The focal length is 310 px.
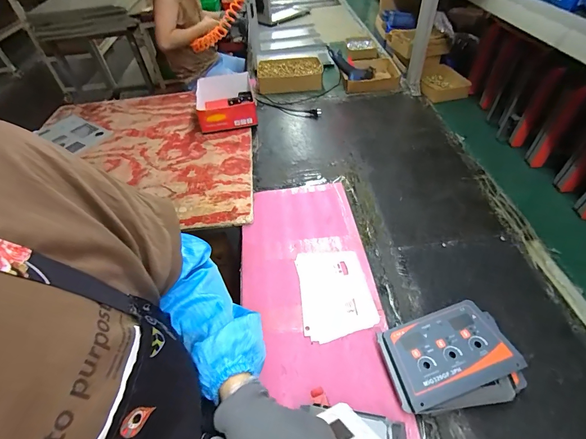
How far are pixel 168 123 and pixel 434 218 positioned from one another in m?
1.008

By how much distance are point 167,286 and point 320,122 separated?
3.054ft

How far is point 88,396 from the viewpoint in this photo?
19.5 cm

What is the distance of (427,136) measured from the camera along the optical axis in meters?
1.022

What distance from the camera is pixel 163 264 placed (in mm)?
330

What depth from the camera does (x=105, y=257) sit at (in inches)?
9.69

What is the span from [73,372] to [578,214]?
1018 millimetres

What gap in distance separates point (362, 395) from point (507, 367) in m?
0.237

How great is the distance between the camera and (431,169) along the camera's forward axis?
914 millimetres

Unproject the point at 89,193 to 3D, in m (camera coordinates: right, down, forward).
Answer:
(-0.162, -0.020, 0.249)

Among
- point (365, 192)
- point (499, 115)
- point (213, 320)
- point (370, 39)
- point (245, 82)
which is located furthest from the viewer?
point (370, 39)

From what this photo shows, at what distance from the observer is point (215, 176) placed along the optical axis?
94.3 cm

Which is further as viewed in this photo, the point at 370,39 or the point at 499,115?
the point at 370,39

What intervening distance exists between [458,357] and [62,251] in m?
0.566

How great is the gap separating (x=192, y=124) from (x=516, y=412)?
3.994 ft

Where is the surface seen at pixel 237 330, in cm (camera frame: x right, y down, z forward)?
(-5.7, 11.5, 32.2)

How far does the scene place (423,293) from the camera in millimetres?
649

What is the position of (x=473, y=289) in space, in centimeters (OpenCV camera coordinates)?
(37.2, 14.4, 64.4)

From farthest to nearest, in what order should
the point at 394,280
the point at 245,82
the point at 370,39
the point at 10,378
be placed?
1. the point at 370,39
2. the point at 245,82
3. the point at 394,280
4. the point at 10,378

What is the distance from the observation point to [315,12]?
7.452 ft

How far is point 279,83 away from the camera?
52.09 inches

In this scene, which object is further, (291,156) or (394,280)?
(291,156)

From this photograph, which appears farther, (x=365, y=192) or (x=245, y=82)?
(x=245, y=82)
